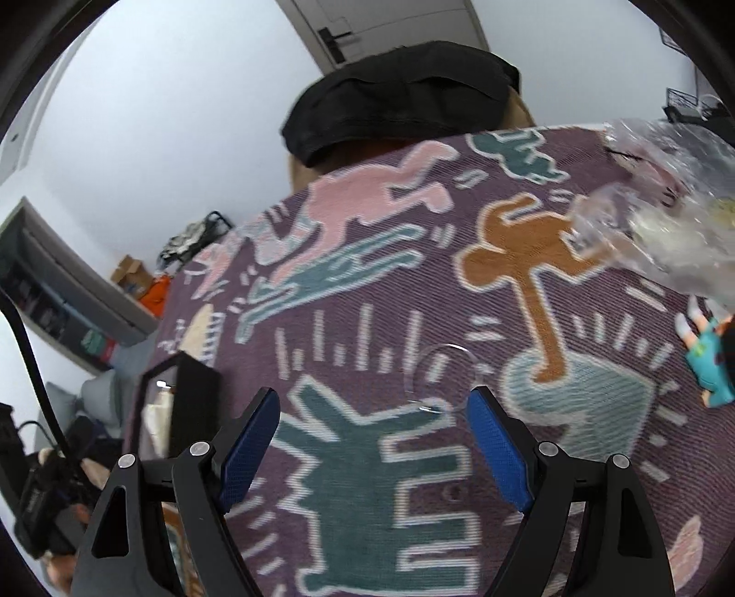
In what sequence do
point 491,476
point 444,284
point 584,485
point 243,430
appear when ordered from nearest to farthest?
1. point 584,485
2. point 243,430
3. point 491,476
4. point 444,284

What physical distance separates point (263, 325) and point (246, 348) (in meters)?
0.03

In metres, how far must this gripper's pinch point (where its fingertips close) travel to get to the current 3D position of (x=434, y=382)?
0.07

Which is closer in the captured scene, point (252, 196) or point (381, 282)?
point (381, 282)

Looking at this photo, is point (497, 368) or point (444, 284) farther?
point (444, 284)

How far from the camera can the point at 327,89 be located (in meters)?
0.43

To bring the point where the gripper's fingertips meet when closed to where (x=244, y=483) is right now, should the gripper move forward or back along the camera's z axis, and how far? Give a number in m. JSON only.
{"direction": "back", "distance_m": 0.058}

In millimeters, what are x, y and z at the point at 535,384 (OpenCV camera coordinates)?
(104, 43, 156)

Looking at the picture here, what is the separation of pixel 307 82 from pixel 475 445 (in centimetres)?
161.9

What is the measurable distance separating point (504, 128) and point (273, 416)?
52.4 cm

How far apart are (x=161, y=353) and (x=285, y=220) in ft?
0.98

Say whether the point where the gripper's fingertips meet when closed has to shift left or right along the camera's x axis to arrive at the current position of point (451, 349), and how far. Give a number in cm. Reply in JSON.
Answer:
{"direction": "right", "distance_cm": 5.5}

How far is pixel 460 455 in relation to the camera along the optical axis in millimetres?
153

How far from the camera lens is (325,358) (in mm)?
236

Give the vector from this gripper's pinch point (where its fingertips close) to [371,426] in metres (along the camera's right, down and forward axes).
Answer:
(-0.001, 0.040, 0.058)

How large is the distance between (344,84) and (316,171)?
0.19 meters

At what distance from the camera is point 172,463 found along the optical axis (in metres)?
0.06

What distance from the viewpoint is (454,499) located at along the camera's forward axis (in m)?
0.14

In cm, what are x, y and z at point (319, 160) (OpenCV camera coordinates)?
(-10.3, -30.5, 48.7)

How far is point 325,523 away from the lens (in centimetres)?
15.7

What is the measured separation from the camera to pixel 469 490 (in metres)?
0.14

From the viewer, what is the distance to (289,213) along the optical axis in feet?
1.23

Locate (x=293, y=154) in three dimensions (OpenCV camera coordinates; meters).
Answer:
(-0.159, -0.326, 0.491)

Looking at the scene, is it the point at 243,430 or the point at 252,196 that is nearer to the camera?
the point at 243,430

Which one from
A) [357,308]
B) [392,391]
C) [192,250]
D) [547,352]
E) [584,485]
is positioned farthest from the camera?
[192,250]

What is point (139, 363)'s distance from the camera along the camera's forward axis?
2031 millimetres

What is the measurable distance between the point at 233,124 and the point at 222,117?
8.4 centimetres
